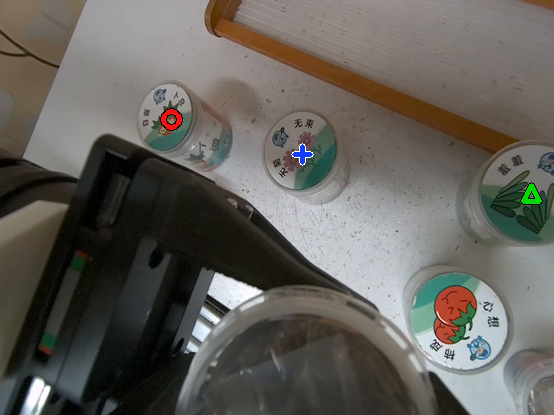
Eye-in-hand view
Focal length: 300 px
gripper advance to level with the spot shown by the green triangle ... 17.1 centimetres
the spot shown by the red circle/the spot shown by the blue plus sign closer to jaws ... the spot shown by the blue plus sign
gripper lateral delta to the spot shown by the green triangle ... 19.0 centimetres to the right
